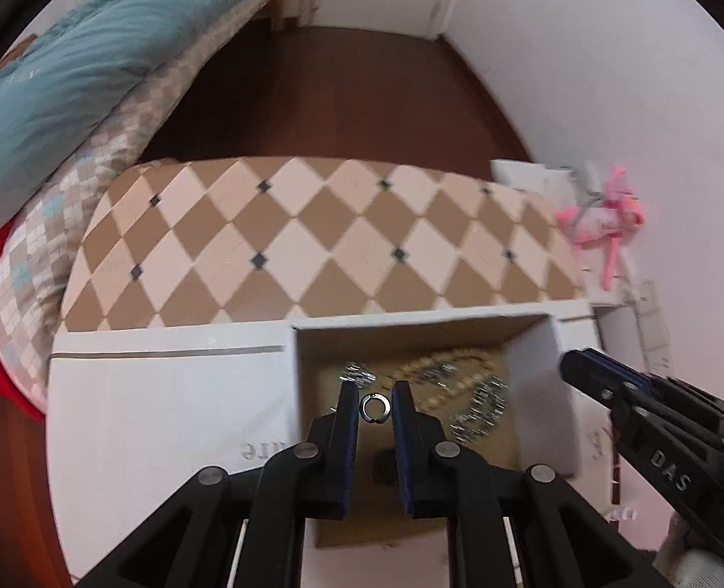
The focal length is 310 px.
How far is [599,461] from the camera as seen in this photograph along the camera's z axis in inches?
8.46

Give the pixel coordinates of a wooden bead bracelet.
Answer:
(464, 383)

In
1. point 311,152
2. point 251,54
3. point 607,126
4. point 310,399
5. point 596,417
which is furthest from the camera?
point 251,54

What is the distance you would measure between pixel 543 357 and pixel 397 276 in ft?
0.446

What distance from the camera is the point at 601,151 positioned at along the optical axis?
64.0cm

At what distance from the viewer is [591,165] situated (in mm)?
665

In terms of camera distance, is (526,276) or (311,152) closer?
(526,276)

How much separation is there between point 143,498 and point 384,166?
384mm

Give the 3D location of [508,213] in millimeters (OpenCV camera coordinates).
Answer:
(165, -94, 318)

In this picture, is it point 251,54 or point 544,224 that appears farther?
point 251,54

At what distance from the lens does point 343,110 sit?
1.047 meters

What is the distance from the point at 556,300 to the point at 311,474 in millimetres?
307

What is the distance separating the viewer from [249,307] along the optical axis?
9.13 inches

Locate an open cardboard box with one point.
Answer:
(420,334)

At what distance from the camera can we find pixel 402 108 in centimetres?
111.1

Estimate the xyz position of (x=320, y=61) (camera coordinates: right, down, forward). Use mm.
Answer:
(-214, -1155, 1214)

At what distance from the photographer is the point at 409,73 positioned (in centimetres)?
127.0

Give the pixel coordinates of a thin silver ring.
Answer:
[367,411]

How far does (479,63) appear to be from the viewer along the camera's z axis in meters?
1.218

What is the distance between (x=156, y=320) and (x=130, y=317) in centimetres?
3.0
